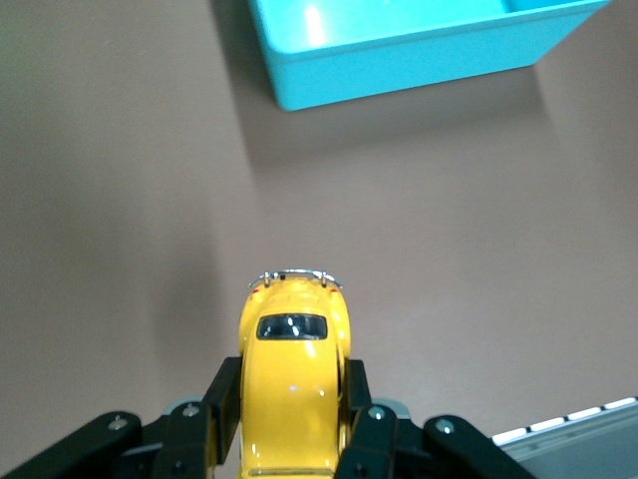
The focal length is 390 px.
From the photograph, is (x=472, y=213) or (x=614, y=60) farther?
(x=614, y=60)

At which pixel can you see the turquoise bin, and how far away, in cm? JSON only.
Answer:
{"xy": [399, 50], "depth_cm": 32.6}

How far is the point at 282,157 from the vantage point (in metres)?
0.381

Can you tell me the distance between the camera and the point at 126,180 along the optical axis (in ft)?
1.186

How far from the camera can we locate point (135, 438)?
0.353 ft

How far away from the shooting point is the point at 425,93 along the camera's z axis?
411 mm

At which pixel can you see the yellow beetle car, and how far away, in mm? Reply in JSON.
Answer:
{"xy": [292, 364], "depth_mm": 131}

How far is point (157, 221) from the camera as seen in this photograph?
356 millimetres

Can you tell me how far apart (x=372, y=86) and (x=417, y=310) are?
0.222 metres

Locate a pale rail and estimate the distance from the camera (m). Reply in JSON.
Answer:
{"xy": [573, 434], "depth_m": 0.352}

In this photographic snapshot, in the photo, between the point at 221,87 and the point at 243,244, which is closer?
the point at 243,244

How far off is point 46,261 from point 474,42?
1.411ft

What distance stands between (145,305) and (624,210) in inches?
19.40

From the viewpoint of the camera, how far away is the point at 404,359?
0.352m

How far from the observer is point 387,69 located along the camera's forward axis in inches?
13.94

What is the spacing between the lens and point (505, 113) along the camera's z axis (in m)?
0.417

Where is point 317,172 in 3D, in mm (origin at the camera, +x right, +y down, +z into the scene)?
(-4, -68, 381)

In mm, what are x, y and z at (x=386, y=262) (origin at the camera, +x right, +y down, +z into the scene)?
(62, 21, 368)

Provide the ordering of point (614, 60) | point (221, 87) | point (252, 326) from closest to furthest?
point (252, 326) < point (221, 87) < point (614, 60)

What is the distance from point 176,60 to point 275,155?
0.144m
